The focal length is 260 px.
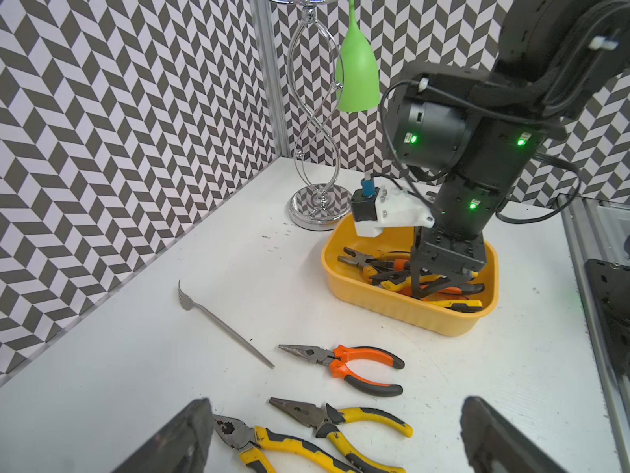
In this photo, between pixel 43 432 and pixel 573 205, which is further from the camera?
pixel 573 205

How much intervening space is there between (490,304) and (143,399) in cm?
44.6

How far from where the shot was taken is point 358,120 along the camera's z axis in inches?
27.10

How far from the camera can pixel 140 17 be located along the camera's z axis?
0.437 m

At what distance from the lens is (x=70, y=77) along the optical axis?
0.379m

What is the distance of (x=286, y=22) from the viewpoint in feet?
2.107

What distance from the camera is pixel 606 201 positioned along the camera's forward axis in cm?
52.9

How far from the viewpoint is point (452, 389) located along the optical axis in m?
0.303

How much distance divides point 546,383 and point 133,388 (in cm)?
51.5

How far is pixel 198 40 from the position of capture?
529 mm

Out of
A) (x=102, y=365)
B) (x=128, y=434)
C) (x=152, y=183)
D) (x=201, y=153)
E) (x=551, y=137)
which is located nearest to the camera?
(x=551, y=137)

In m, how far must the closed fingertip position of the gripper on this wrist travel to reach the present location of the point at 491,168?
0.231

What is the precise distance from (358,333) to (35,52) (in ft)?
1.716

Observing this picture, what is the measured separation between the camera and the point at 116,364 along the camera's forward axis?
0.363 m

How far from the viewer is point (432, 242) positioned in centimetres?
27.5

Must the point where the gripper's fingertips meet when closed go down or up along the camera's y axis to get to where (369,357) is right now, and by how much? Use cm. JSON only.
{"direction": "down", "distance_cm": 9.0}

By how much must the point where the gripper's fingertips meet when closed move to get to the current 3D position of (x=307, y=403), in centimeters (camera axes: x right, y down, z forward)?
(-1.2, 12.4, 20.2)

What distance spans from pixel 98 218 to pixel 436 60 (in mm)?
670

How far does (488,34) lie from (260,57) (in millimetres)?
484

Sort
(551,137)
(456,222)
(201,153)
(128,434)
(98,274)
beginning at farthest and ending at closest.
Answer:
(201,153) > (98,274) > (128,434) > (456,222) > (551,137)

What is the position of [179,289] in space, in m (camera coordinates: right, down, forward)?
(-0.225, 0.085, 0.443)

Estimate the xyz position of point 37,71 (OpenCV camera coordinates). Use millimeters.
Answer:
(-341, -188, 352)

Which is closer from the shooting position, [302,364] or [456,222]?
[456,222]

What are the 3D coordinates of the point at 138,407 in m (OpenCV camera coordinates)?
(-0.217, 0.197, 0.319)

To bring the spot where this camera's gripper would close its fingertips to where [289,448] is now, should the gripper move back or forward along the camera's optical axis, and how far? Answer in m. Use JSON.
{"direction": "forward", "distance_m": 0.170}

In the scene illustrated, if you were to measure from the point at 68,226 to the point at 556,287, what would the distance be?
29.23 inches

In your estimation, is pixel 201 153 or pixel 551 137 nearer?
pixel 551 137
